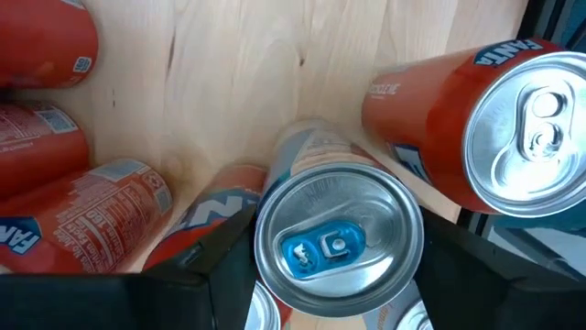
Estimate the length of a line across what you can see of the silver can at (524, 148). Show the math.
Actual size ~ 5.0 cm
Endpoints: (524, 62), (524, 216)
Apparent size = 216 - 62 = 154 px
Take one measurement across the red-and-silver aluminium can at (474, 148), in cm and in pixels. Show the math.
Actual size ~ 5.6 cm
Endpoints: (474, 49), (474, 210)
Apparent size = 210 - 49 = 161 px
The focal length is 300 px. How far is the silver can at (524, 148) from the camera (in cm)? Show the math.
Depth = focal length * actual size / apparent size = 300 * 5.0 / 154 = 9.7 cm
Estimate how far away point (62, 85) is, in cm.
18.1
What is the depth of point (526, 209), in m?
0.100
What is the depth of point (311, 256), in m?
0.084
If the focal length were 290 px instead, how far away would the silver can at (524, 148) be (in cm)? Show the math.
Depth = focal length * actual size / apparent size = 290 * 5.0 / 154 = 9.4 cm
